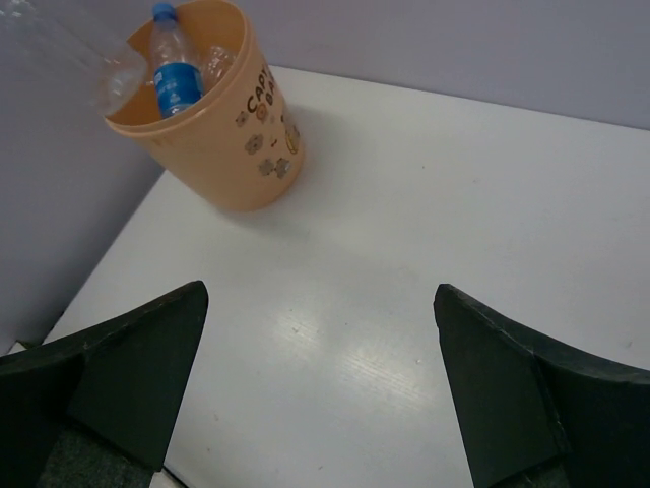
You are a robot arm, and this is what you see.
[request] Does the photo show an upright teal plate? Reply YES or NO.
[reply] NO.
[request] Where in the image can you see the bin?
[reply] x=236, y=151
